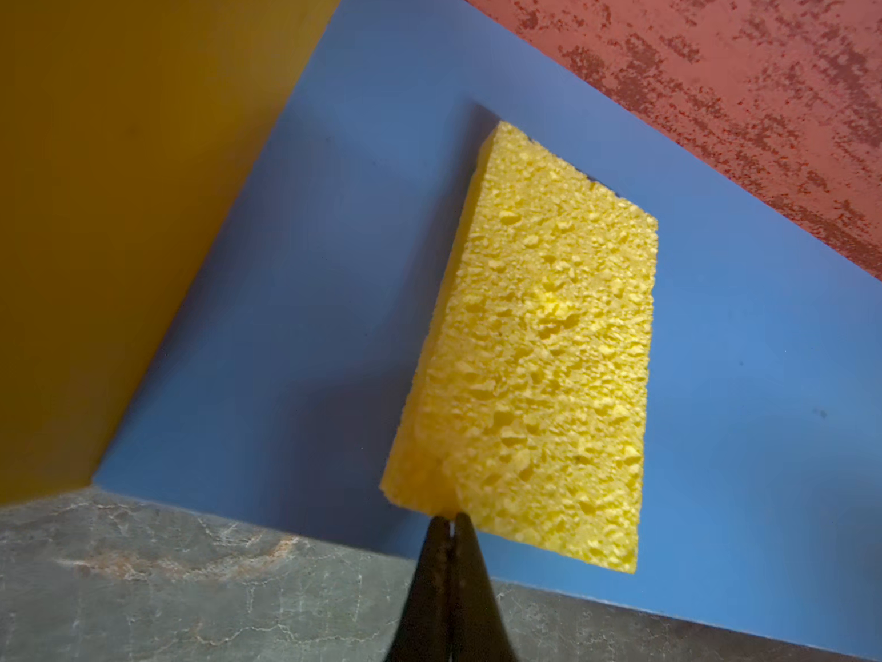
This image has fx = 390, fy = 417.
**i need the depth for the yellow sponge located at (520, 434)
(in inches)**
4.2

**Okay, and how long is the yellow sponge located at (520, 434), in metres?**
0.119

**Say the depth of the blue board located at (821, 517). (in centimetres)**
16.9

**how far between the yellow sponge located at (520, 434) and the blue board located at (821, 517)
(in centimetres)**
16.4

